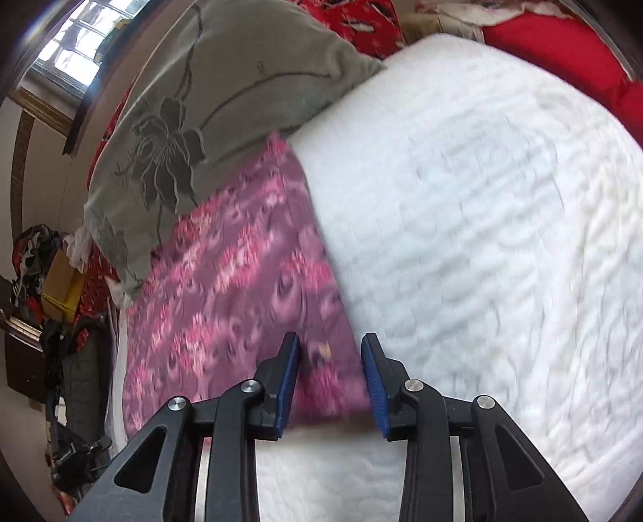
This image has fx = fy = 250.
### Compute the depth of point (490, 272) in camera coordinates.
95 millimeters

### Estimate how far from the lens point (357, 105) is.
218 millimeters

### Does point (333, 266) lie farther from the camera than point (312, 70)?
no

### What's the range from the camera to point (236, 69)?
204 millimeters

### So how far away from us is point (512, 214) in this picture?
95 millimeters

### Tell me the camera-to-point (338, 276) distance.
150 millimeters

